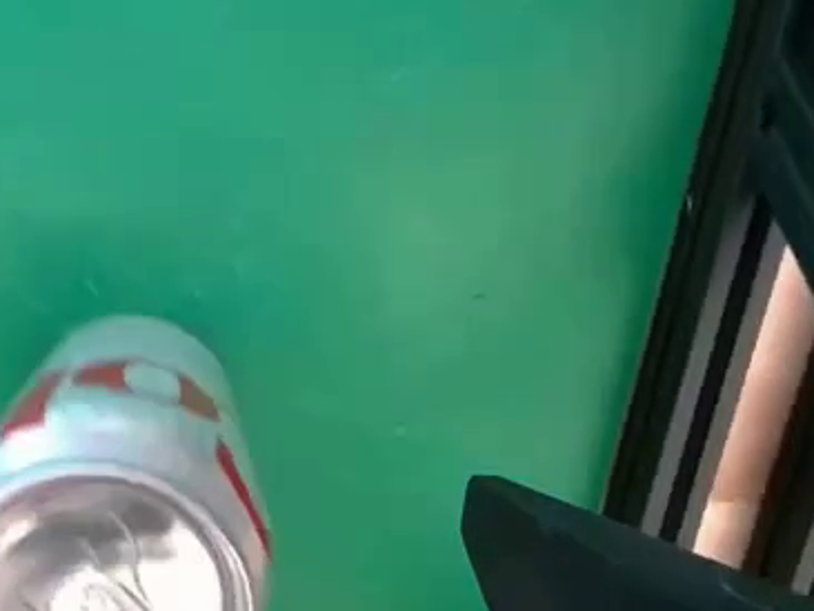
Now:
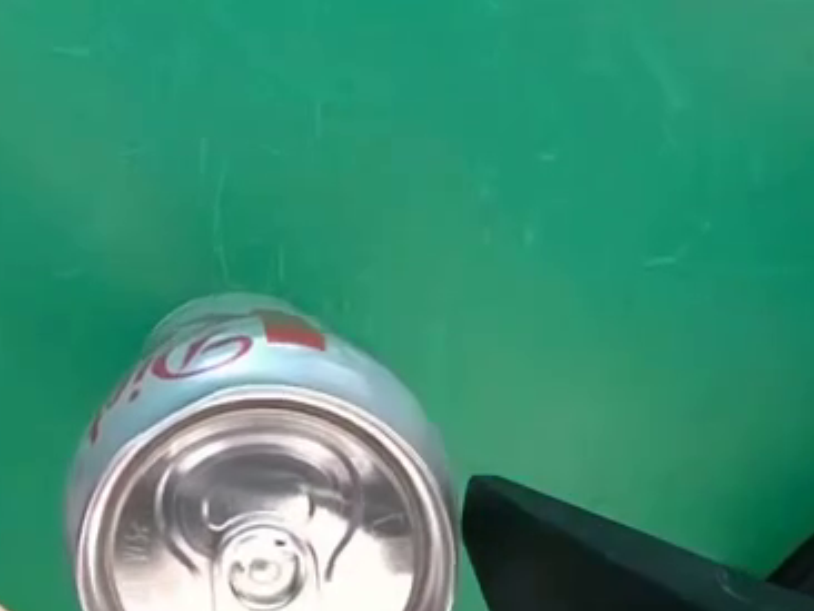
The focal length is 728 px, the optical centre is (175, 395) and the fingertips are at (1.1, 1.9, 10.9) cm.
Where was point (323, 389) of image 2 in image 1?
[86, 458]
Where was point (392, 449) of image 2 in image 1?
[155, 487]
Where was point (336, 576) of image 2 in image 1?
[152, 597]
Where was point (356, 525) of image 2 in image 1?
[139, 557]
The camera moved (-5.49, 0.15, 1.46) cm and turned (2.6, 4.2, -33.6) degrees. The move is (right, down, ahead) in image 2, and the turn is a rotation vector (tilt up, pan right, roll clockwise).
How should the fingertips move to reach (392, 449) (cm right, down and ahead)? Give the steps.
In image 1: (155, 487)
Lens distortion: small
Without the rotation = (155, 487) rotated by (-2.6, -4.2, 33.6) degrees = (46, 477)
Disparity in x = 46 − 392 = -346 px
Pixels from centre = 46 − 175 = -129 px
Depth = (focal length × move right − pixels from centre × move ahead) / disparity = (728 × (-5.49) − (-129) × 1.46) / (-346) = (-3996.72 − (-188.34)) / (-346) = -3808.38 / (-346) = 11.0 cm
Right of the camera = (x − centre x) × depth / focal length = (392 − 175) × 11.0 / 728 = 3.3 cm
Down from the camera = (y − centre y) × depth / focal length = (449 − 395) × 11.0 / 728 = 0.8 cm
From the fingertips = (right, down, depth) − fingertips = (3.3, 0.8, 11.0) − (1.1, 1.9, 10.9) = (2.2, -1.1, 0.1) cm
Between the fingers? maybe
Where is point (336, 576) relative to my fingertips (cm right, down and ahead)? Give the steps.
In image 1: (152, 597)
Lens distortion: small
Without the rotation = (152, 597) rotated by (-2.6, -4.2, 33.6) degrees = (-20, 570)
Disparity in x = -20 − 336 = -356 px
Pixels from centre = -20 − 175 = -195 px
Depth = (focal length × move right − pixels from centre × move ahead) / disparity = (728 × (-5.49) − (-195) × 1.46) / (-356) = (-3996.72 − (-284.7)) / (-356) = -3712.02 / (-356) = 10.4 cm
Right of the camera = (x − centre x) × depth / focal length = (336 − 175) × 10.4 / 728 = 2.3 cm
Down from the camera = (y − centre y) × depth / focal length = (576 − 395) × 10.4 / 728 = 2.6 cm
From the fingertips = (right, down, depth) − fingertips = (2.3, 2.6, 10.4) − (1.1, 1.9, 10.9) = (1.2, 0.7, -0.5) cm
Between the fingers? yes
